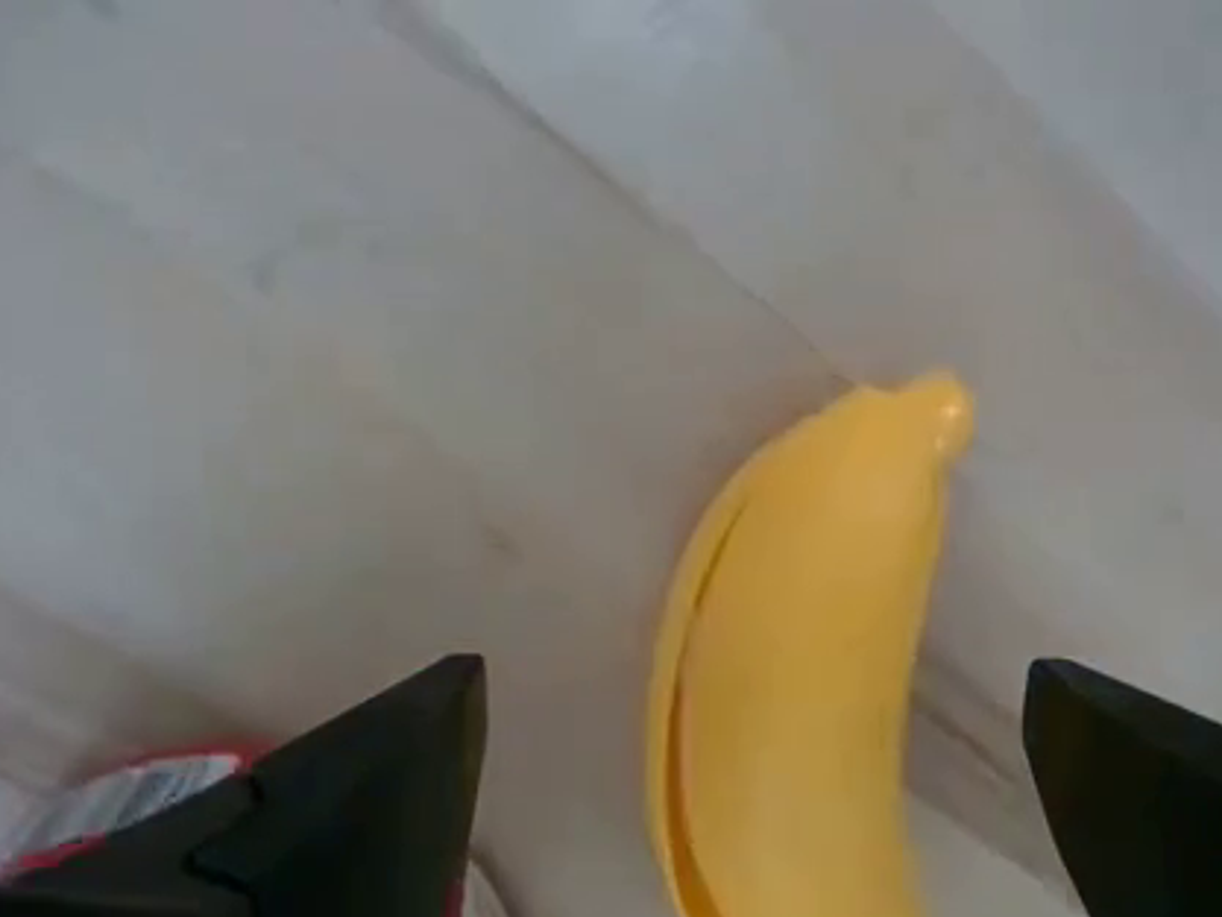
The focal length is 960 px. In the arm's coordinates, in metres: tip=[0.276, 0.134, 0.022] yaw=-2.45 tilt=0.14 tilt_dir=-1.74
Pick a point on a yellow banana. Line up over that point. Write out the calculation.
Yellow banana: at (801, 704)
Spot straight below the gripper: (737, 642)
Error right in the image: about 0.008 m
Error up in the image: about -0.007 m
Image right, in the arm's axes = (cos(yaw), sin(yaw)) = (cos(-2.45), sin(-2.45)) = (-0.770, -0.638)
Image up, in the arm's axes = (-sin(yaw), cos(yaw)) = (0.638, -0.770)
Move = error right * image right + error up * image up = 0.008 * (-0.770, -0.638) + (-0.007) * (0.638, -0.770) = (-0.011, 0.000) m
New position = tip + move = (0.276, 0.134) + (-0.011, 0.000) = (0.265, 0.134) m
Length of the move = sqrt((-0.011)^2 + 0.000^2) = 0.011 m
Lined up before moving (within 0.02 m)? 0.011 < 0.02, so yes
